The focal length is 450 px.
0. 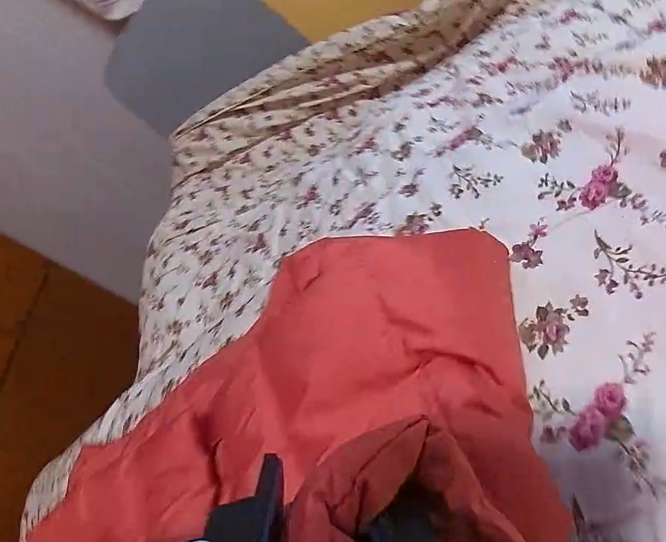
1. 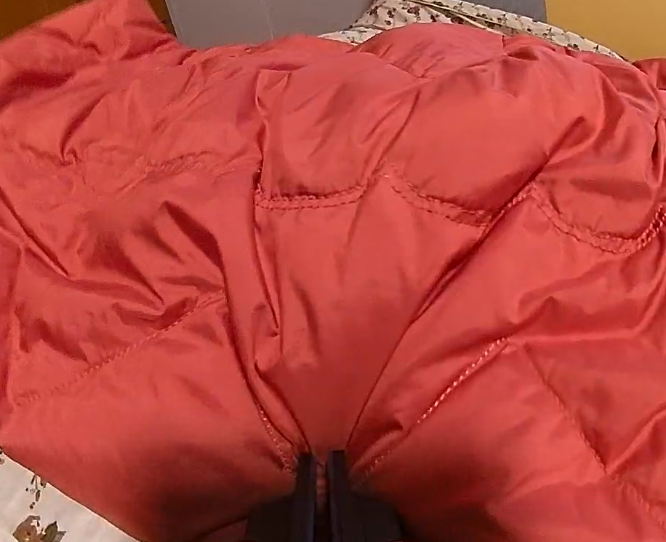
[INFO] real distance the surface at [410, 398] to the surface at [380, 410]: 0.3 inches
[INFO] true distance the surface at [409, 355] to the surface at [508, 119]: 3.5 inches
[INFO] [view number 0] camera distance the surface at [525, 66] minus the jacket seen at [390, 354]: 9.3 inches
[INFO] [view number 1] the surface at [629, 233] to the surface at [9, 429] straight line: 8.5 inches
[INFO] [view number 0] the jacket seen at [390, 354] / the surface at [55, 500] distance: 29.7 inches
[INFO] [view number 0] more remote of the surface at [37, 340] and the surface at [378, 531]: the surface at [37, 340]
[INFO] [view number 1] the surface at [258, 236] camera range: 5.4 inches
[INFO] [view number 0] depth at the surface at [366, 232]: 13.1 inches
